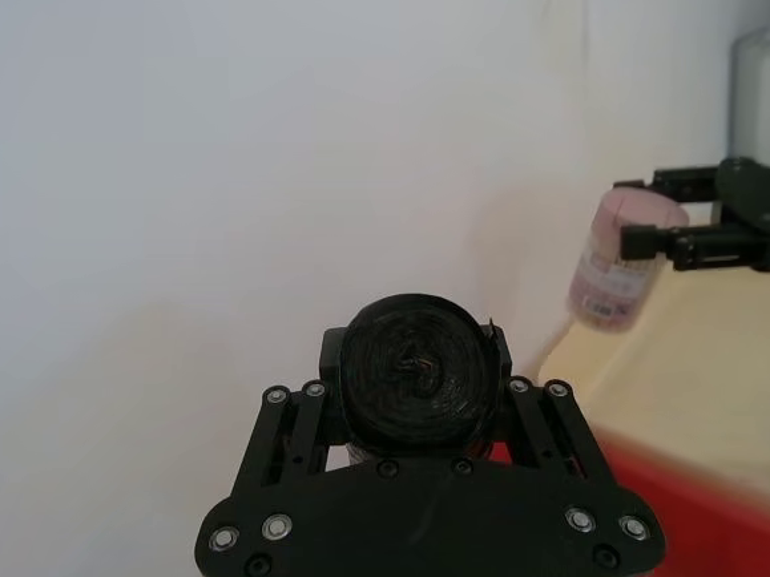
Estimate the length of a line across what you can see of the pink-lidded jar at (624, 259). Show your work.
Real span ≈ 4.5 cm
Edges: (588, 239), (656, 277)
Span in the image = √((656 − 588)² + (277 − 239)²) = 78 px
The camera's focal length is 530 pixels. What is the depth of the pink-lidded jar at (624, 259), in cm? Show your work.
Distance = focal length × real span ÷ span in the image = 530 × 4.5 ÷ 78 = 30.6 cm
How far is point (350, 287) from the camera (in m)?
0.326
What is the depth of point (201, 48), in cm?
23.8
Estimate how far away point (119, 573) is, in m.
0.241
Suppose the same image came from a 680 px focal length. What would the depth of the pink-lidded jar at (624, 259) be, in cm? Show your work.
Distance = focal length × real span ÷ span in the image = 680 × 4.5 ÷ 78 = 39.2 cm
